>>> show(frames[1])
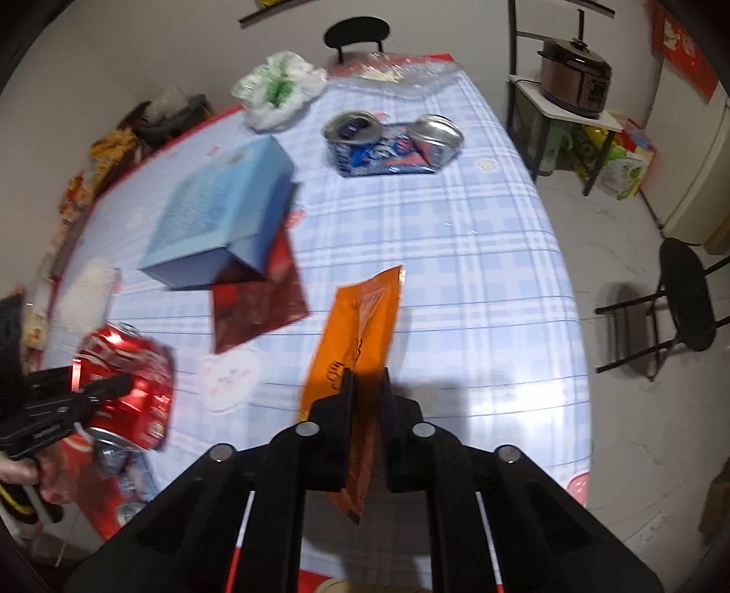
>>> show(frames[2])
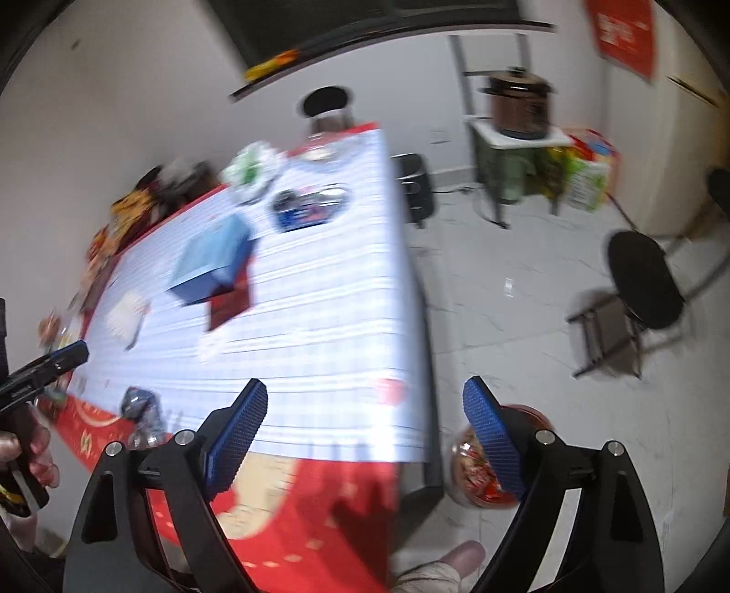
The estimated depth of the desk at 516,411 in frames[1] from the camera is 5 in.
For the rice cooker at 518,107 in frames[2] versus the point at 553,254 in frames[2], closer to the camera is the rice cooker at 518,107 in frames[2].
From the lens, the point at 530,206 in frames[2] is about 47 in away.
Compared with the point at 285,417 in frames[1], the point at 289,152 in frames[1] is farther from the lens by 5 in.
